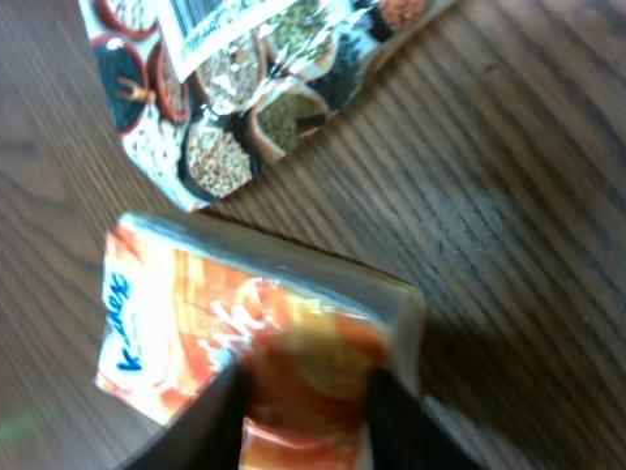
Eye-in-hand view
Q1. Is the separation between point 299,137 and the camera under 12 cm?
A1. yes

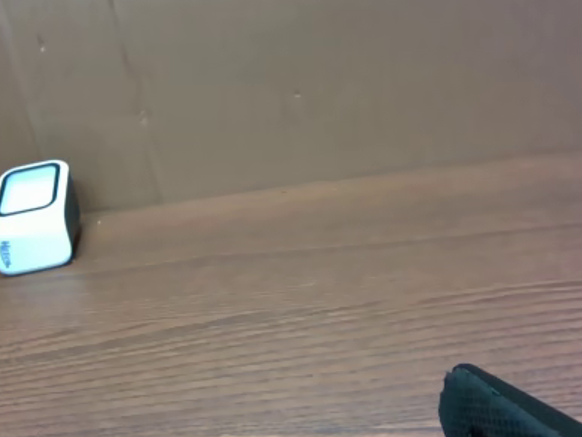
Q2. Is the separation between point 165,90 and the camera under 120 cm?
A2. yes

